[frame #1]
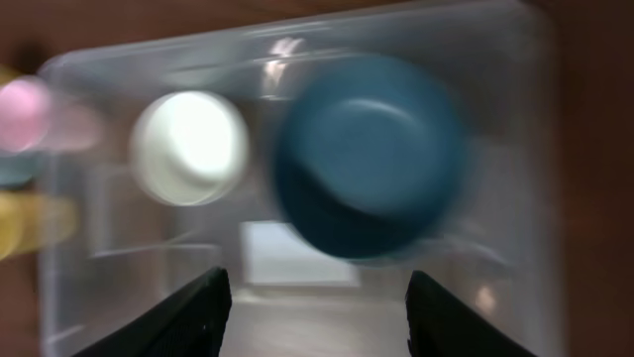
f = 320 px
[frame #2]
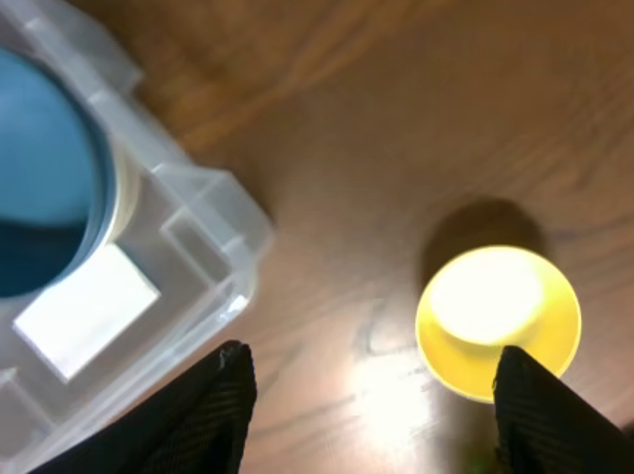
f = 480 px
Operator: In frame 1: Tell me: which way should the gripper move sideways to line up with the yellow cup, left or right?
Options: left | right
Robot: left
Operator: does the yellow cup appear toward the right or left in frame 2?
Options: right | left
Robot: right
